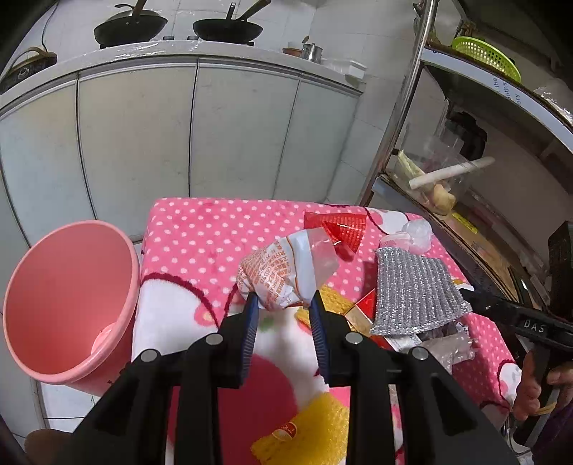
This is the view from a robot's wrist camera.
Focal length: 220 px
**dist the spot at pixel [220, 159] to the spot at pixel [455, 270]? (Unit: mm) Just the number.**
800

**Tell me the distance from the camera to the spot at pixel [165, 362]. (Unit: mm) Just the number.**
67

**Work out whether the spot at pixel [274, 175] or the spot at pixel [473, 246] is the more distant one.**
spot at pixel [274, 175]

**Distance of the spot at pixel [220, 159] from the lens? (Unit: mm) Just the number.**
762

**Can you estimate how far the spot at pixel [473, 246] is from the spot at pixel [165, 362]? (Unit: mm) Just the number.**
552

